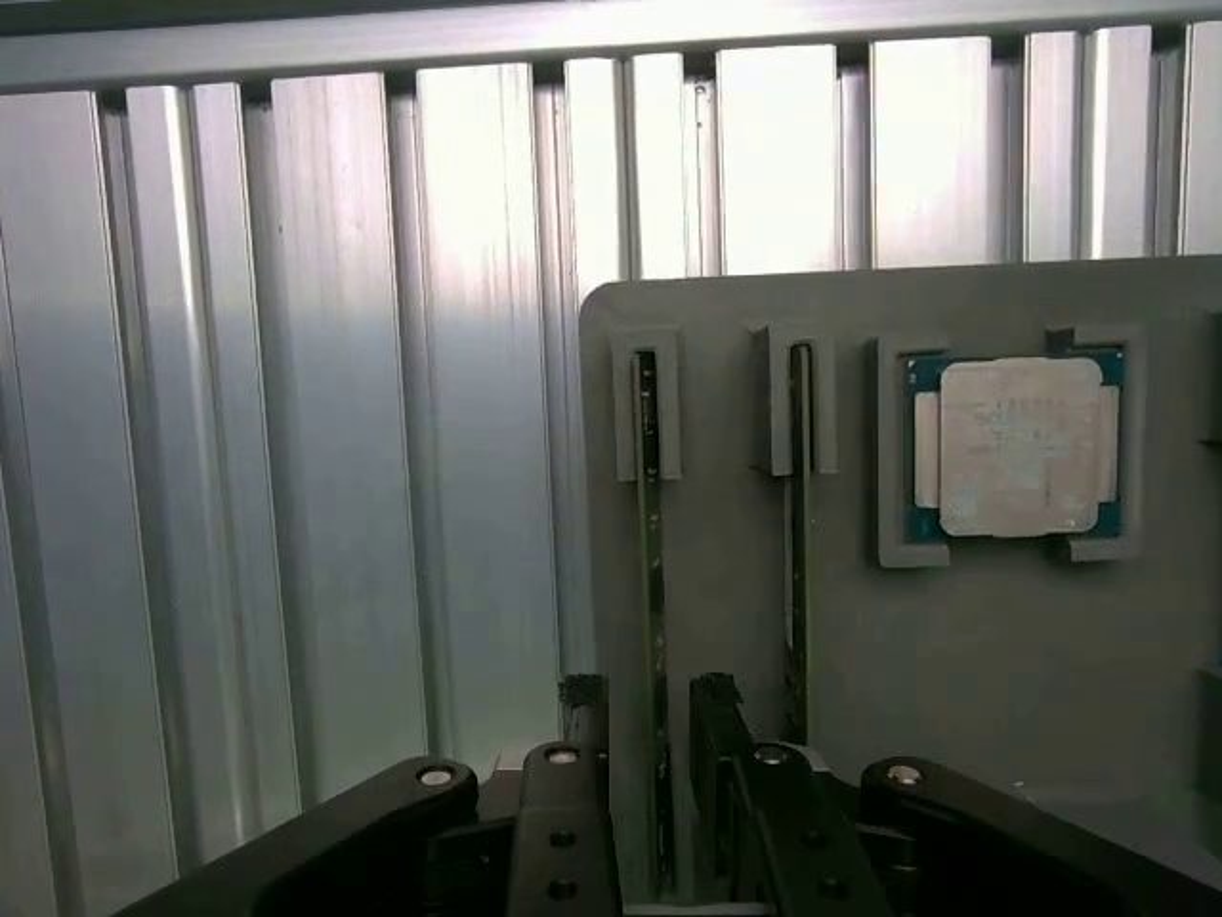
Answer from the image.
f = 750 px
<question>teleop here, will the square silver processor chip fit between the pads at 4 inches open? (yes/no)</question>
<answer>Yes.</answer>
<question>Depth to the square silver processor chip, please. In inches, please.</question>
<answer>7.1</answer>
